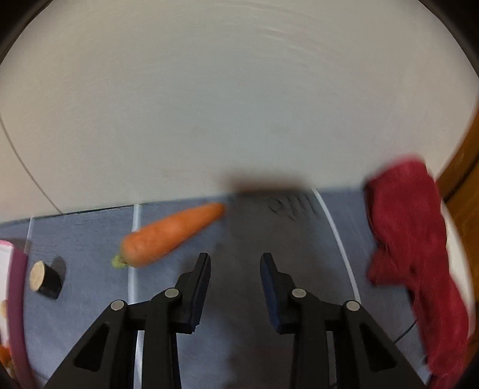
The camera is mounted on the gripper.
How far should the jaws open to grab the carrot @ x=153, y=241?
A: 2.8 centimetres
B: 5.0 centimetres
A

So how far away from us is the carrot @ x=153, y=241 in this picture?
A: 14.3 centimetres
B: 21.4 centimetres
A

